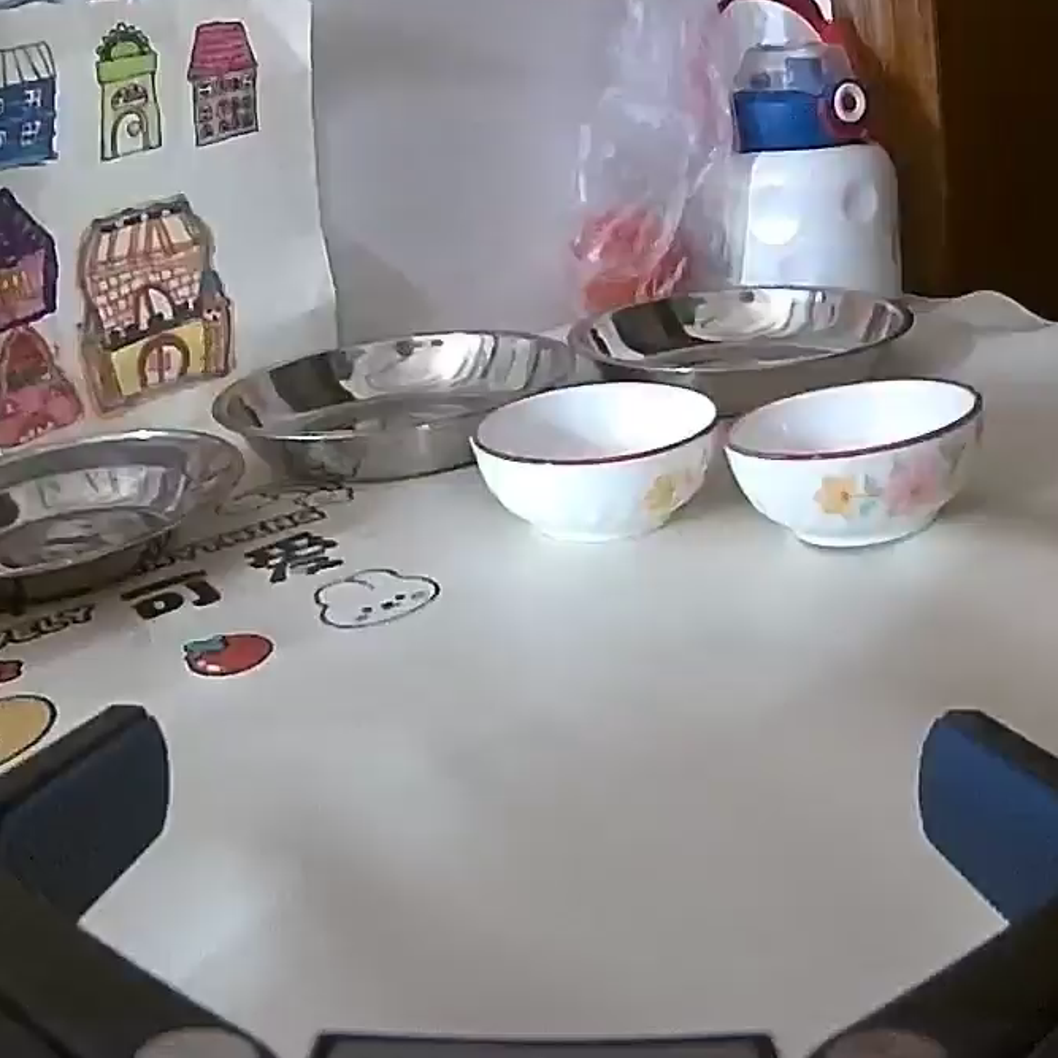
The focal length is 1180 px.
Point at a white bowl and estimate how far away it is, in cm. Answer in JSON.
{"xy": [613, 481], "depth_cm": 38.6}
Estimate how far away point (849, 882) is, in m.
0.225
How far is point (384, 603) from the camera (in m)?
0.376
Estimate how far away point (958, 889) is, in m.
0.217
